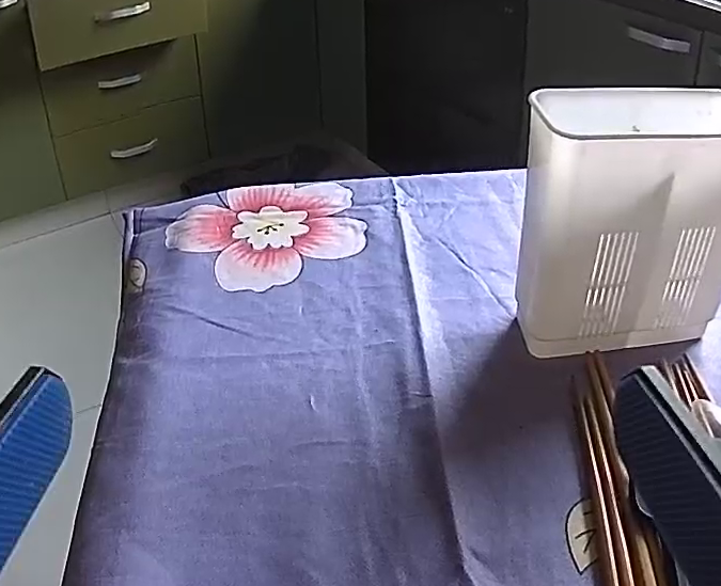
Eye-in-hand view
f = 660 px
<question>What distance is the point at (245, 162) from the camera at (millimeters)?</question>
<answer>around 2130 mm</answer>
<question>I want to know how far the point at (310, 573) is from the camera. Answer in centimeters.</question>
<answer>around 30 cm</answer>
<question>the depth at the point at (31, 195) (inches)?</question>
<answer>around 70 in</answer>
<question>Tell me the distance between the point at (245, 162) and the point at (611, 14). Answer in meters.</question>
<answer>around 1.38 m</answer>
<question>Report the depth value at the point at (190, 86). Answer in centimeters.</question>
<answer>around 186 cm</answer>
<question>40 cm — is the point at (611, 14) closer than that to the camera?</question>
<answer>nope</answer>
